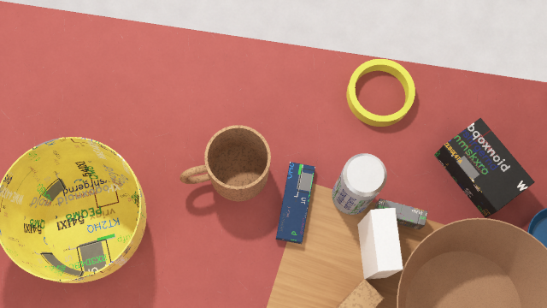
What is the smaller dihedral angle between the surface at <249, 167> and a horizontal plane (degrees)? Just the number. 0
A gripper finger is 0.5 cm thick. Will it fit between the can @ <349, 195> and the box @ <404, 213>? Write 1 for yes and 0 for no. 1
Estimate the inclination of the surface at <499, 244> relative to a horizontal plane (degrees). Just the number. 73
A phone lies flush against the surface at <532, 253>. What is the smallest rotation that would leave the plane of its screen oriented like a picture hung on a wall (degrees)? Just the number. 16
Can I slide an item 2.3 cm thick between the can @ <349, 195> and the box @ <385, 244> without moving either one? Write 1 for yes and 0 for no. 0
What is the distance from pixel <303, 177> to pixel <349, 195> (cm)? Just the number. 11.3
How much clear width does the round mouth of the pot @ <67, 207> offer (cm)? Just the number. 16.8
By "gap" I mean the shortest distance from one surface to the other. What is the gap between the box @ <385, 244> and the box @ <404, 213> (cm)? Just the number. 0.5
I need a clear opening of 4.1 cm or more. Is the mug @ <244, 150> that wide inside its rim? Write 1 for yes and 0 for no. 1
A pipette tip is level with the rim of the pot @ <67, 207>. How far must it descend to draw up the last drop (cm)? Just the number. 12.8
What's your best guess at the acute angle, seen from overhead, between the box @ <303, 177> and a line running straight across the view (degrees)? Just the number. 80
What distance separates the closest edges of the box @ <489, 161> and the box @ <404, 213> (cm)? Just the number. 6.8
